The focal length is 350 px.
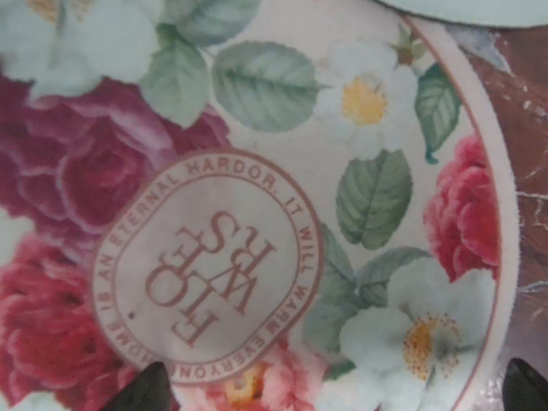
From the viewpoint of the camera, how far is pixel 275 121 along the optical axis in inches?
3.73

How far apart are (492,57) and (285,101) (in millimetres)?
58

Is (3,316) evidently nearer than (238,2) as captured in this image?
No

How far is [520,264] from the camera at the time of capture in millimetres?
94

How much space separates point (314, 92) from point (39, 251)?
8.7cm

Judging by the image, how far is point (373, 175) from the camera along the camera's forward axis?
0.094 meters

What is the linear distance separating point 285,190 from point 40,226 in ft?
0.222

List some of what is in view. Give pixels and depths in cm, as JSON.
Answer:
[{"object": "rose coaster", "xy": [184, 190], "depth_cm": 10.2}]

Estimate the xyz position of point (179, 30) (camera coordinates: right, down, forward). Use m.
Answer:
(-0.024, -0.043, 0.093)

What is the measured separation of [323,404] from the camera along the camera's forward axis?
111mm

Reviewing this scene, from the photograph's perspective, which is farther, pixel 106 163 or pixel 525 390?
pixel 106 163

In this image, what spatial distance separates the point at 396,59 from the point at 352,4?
0.057ft

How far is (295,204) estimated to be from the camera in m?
0.099

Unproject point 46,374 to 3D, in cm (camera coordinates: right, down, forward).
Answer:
(-6.4, 4.5, 11.9)

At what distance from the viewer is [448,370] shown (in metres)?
0.104

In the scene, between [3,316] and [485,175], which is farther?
[3,316]

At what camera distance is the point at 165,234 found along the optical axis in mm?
105

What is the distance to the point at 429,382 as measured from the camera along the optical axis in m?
0.106
